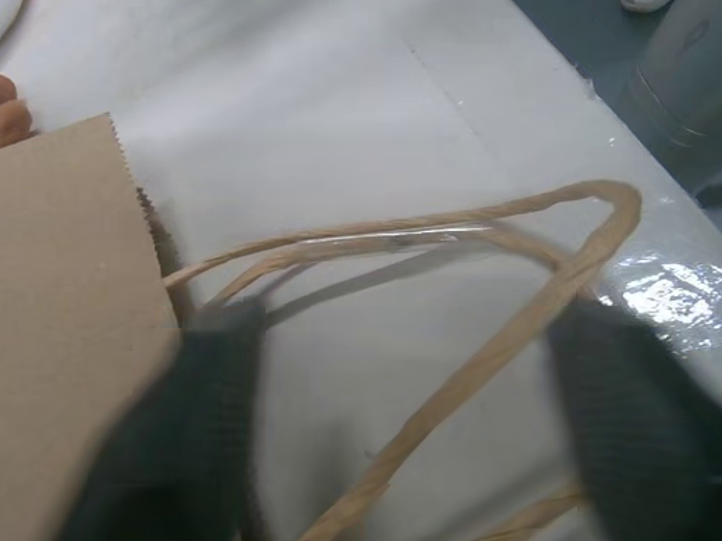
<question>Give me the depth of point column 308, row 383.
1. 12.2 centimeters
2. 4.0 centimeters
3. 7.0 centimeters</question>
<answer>1</answer>
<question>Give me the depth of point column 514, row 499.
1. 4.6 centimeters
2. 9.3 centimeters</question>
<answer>2</answer>
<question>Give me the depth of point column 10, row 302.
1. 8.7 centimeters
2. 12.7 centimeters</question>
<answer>2</answer>
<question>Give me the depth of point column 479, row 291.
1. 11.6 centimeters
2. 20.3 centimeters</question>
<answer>1</answer>
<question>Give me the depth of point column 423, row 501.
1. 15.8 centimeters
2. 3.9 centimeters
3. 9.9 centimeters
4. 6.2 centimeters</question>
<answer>3</answer>
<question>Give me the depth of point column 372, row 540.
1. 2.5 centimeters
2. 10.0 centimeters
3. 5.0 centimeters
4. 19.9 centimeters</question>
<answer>2</answer>
